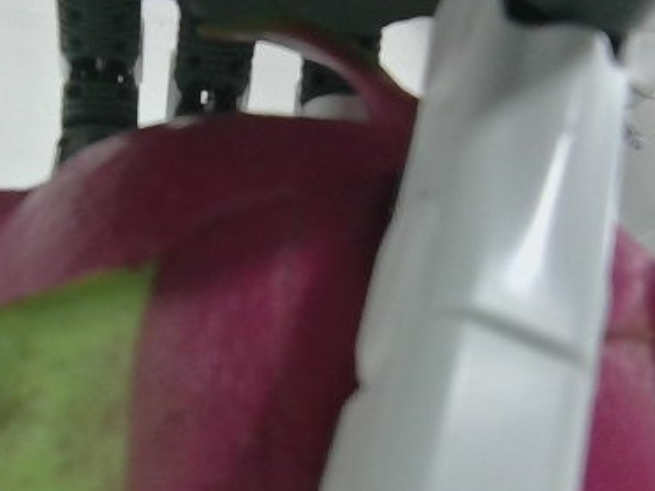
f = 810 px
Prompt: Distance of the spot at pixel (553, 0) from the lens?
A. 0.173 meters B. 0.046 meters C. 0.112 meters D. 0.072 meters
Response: D. 0.072 meters

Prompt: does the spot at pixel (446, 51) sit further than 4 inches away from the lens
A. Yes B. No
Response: B. No

